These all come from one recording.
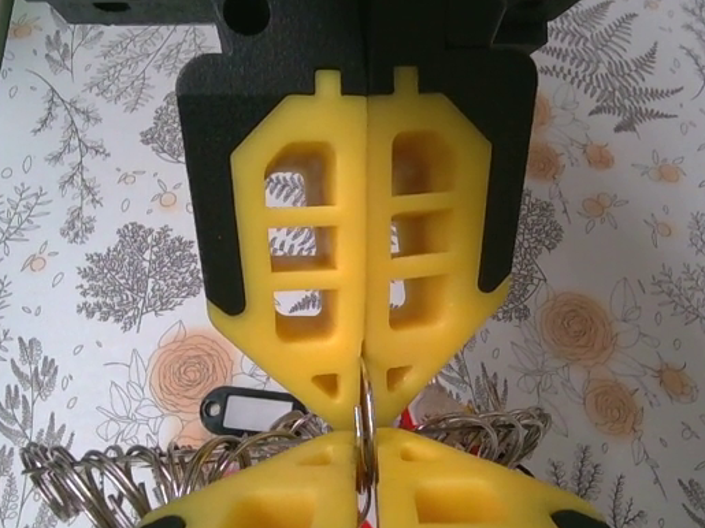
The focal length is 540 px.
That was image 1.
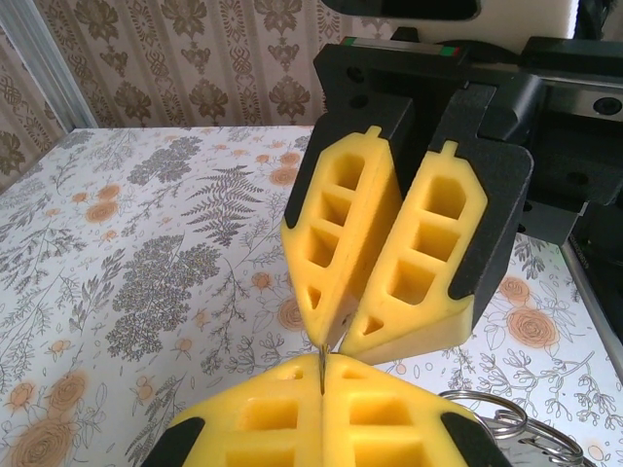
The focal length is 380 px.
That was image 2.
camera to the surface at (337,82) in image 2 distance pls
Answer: Around 12.7 cm.
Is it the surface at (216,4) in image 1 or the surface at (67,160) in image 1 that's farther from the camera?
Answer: The more distant is the surface at (67,160) in image 1.
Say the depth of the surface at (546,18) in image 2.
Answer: I'd estimate 9.5 cm.
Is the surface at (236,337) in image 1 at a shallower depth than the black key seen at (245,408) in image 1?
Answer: yes
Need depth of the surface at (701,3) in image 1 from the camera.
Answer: Approximately 39.7 cm.
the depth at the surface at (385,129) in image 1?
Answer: Roughly 7.9 cm.
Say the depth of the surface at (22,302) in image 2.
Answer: 38.5 cm from the camera.
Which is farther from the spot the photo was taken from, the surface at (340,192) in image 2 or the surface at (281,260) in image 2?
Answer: That's the surface at (281,260) in image 2.
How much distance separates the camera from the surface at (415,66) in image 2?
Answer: Somewhere near 10.9 cm.
